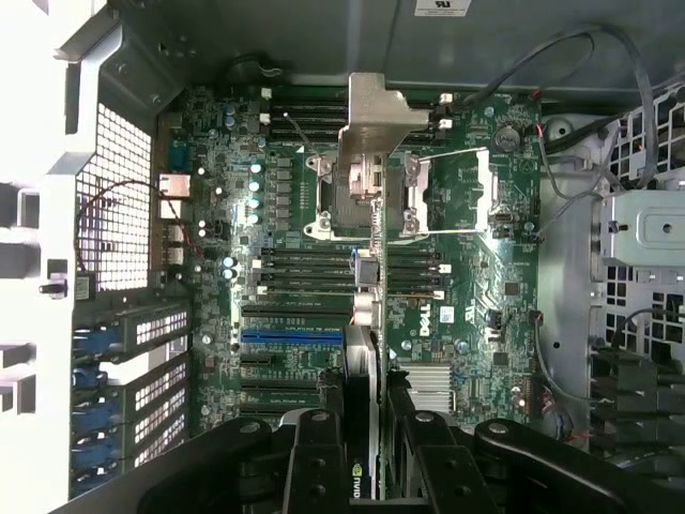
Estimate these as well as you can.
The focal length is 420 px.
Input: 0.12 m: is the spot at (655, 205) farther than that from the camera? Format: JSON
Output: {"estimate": true}
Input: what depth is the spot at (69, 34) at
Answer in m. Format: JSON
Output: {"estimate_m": 0.203}
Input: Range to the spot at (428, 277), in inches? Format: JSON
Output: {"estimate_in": 13.5}
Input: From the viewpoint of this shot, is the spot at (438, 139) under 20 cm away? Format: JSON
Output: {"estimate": false}
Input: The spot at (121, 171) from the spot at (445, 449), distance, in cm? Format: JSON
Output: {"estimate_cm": 26.2}
